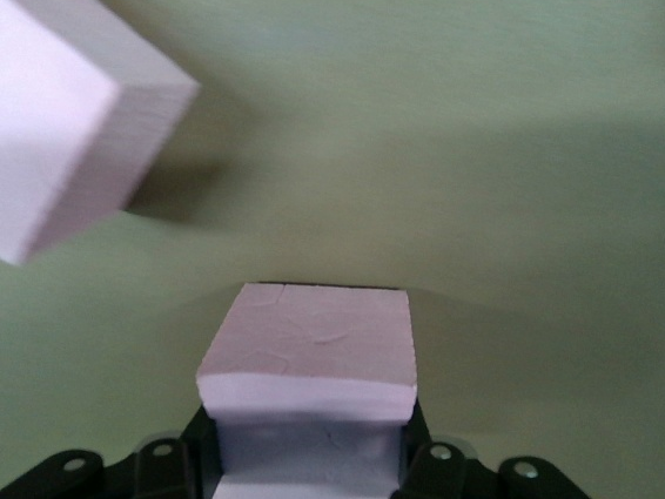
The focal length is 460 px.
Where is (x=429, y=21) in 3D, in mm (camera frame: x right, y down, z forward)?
(32, -75, 148)

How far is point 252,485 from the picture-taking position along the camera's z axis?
0.135 meters

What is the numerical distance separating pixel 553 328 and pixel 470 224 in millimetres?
57

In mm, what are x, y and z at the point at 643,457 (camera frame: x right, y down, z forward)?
(139, 93, 199)

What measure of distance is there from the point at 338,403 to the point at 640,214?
131 millimetres

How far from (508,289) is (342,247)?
67mm

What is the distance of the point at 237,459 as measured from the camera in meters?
0.132

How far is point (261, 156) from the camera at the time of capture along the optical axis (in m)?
0.166

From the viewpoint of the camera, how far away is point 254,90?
15.9 cm

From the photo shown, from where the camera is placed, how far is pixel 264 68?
156mm

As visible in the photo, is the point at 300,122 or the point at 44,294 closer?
the point at 300,122

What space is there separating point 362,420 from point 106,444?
0.154 metres

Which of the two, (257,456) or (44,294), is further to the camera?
(44,294)

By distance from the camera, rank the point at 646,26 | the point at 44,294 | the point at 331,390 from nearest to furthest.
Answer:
1. the point at 331,390
2. the point at 646,26
3. the point at 44,294

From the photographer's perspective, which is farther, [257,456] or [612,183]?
[612,183]

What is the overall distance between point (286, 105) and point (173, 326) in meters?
0.103

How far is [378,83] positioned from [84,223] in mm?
108

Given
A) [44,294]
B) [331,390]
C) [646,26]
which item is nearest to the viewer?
[331,390]

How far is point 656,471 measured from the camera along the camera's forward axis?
20.1 centimetres

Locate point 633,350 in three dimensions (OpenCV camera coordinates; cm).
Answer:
(12.3, 4.1, 18.2)

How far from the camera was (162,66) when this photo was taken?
5.71 inches

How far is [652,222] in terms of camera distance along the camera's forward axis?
165 mm

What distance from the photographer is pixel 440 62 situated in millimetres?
152
